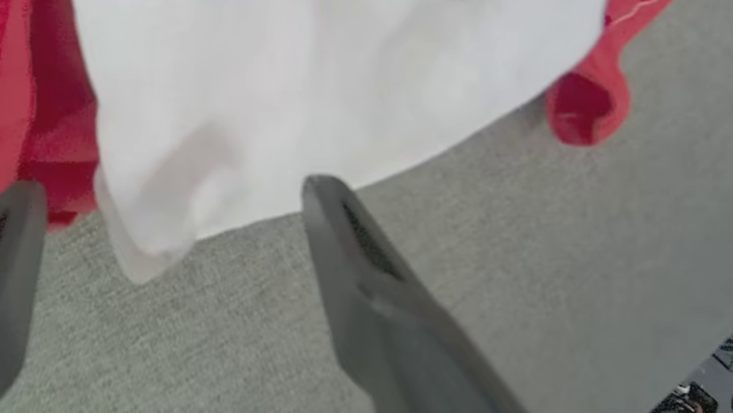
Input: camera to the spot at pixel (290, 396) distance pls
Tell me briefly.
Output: Looking through the camera, the spot at pixel (290, 396) is about 16.6 centimeters away.
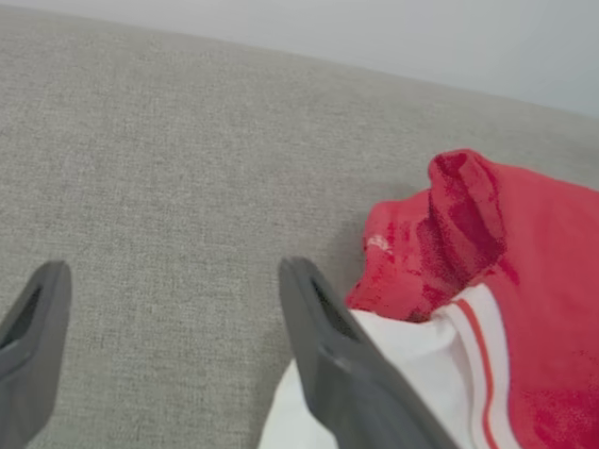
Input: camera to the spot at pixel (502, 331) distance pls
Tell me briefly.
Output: Looking through the camera, the spot at pixel (502, 331) is about 20.8 centimeters away.
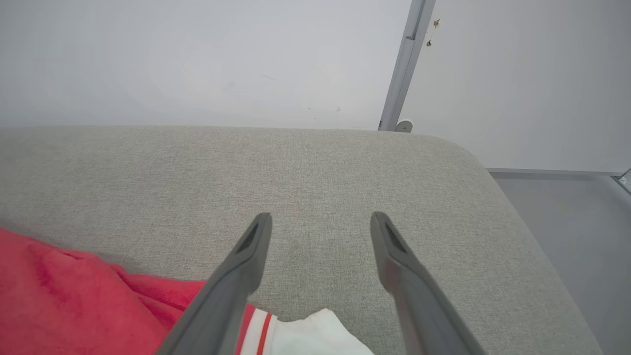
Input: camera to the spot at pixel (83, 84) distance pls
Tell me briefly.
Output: Looking through the camera, the spot at pixel (83, 84) is about 46.6 centimeters away.
